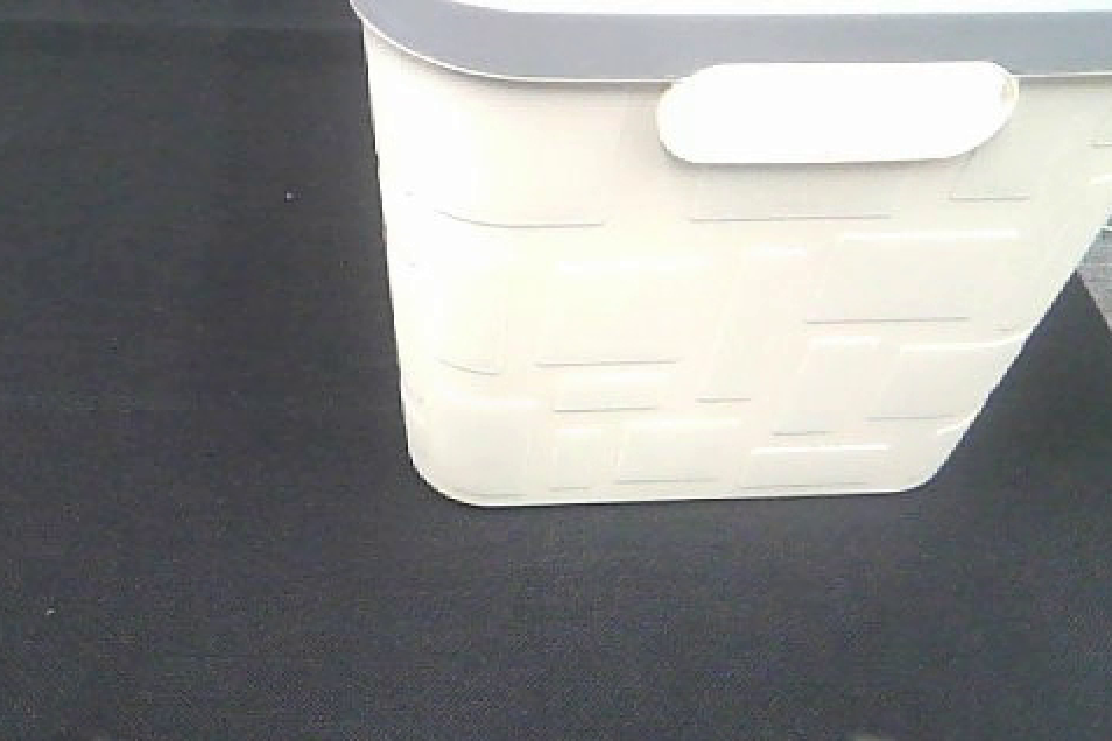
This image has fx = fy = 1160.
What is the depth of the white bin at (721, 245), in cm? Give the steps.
Physical span ≈ 19.3 cm
Edges: (388, 252), (1082, 252)
Span in the image = 1082 - 388 = 694 px
Depth = focal length * physical span / span in the image = 1160 * 19.3 / 694 = 32.3 cm
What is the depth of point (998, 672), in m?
0.38
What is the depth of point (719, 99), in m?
0.27
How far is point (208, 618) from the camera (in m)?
0.38
